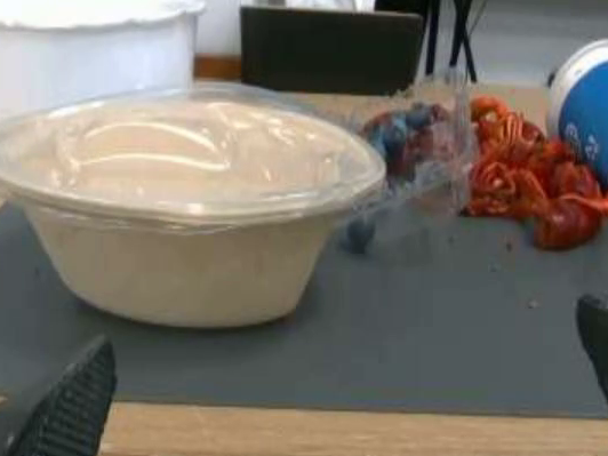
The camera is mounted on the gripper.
Tell me if the point at column 165, row 261 is farther away than the point at column 398, row 46.
no

How do the point at column 346, row 384 and the point at column 132, row 2 compare, which is closer to the camera?
the point at column 346, row 384

does the camera sit more than 400 millimetres from the point at column 40, row 217
no

Checking: how far is the point at column 449, row 303 from my camera right now in millimeters?
328 millimetres

What's the length of the vector from the point at column 449, row 303 to the point at column 71, row 380 in millimeters?
266 millimetres

What's the distance to the point at column 71, row 380 from the camera position in millimeters?
95 millimetres

